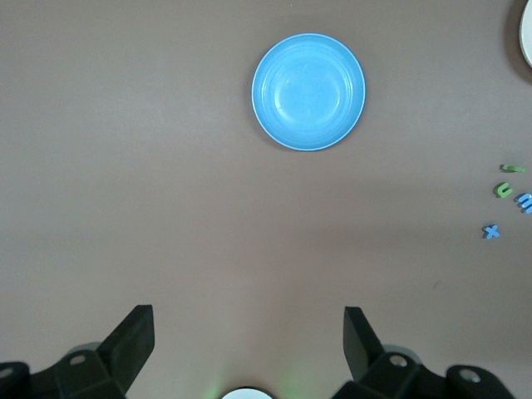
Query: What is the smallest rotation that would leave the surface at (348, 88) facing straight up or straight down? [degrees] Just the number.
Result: 19
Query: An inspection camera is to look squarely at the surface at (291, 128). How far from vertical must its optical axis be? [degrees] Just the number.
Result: 12
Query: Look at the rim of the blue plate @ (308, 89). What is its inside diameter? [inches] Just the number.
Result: 7
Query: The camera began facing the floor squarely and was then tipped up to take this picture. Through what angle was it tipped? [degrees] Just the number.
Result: 10
